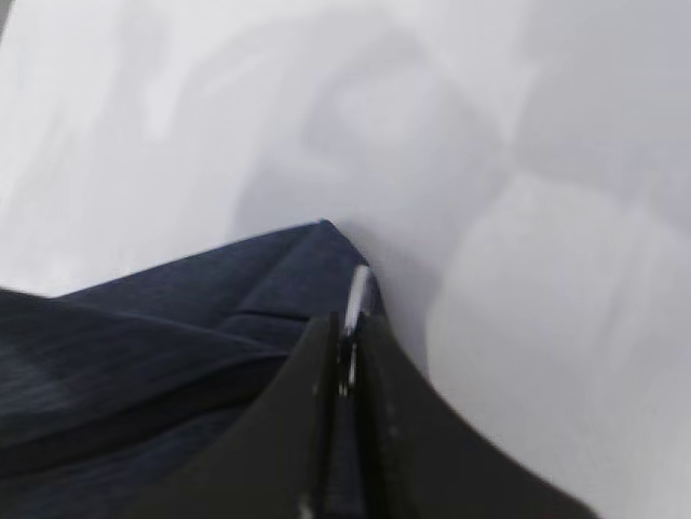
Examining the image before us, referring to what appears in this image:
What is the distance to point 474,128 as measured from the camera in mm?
222

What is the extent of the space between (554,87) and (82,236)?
36.5cm

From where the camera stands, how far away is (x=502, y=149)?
8.37 inches

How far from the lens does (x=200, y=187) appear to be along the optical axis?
1.102ft

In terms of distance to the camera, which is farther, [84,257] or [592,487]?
[84,257]

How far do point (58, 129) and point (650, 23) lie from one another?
1.575 ft

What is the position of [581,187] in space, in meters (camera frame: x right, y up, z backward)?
(0.084, 0.019, -0.191)

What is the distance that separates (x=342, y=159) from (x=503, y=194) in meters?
0.087

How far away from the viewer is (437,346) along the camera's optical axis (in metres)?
0.215

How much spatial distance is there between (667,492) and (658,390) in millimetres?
30

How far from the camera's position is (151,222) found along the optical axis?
1.191 feet

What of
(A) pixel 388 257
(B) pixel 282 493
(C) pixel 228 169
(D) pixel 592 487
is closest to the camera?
(B) pixel 282 493

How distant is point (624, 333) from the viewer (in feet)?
0.573

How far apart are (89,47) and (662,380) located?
0.506 m

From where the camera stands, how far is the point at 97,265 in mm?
397

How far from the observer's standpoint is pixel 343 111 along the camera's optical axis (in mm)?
269

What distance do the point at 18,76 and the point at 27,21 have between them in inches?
2.79

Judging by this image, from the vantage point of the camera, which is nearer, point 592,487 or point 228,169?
point 592,487

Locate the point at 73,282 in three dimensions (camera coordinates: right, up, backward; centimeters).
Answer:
(-21.2, -3.3, -41.4)

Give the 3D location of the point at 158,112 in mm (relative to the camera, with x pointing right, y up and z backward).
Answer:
(-137, 92, -385)

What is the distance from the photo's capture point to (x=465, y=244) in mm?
215

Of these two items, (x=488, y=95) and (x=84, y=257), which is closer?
(x=488, y=95)

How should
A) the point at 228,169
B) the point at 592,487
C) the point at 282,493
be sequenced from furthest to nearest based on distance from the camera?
1. the point at 228,169
2. the point at 592,487
3. the point at 282,493
